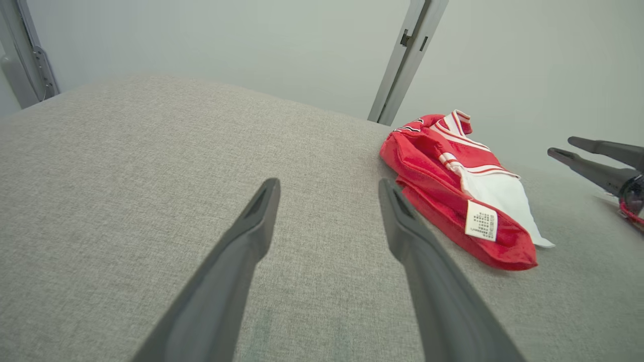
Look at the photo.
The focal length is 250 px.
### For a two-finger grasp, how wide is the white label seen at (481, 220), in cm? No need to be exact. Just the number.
3

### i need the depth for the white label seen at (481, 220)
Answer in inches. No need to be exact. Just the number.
8

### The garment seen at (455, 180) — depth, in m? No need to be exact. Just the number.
0.25

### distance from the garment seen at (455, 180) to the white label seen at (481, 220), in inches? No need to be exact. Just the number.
2

